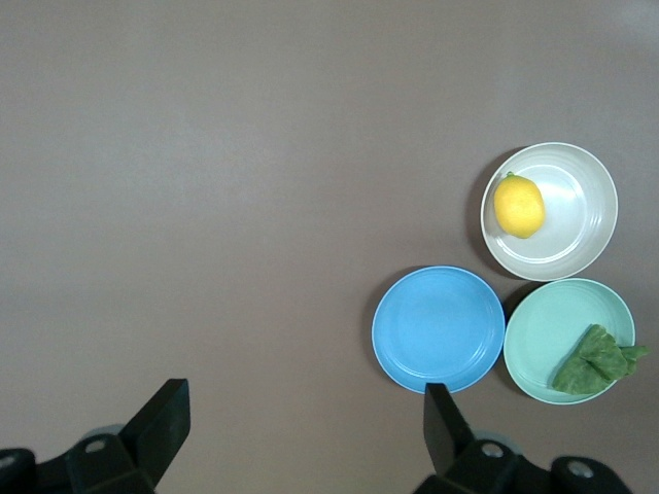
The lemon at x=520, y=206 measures 3in across.
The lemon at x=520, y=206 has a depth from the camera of 21in.
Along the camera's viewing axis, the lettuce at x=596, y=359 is 24in out.
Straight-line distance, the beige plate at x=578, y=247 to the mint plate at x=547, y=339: 6in.
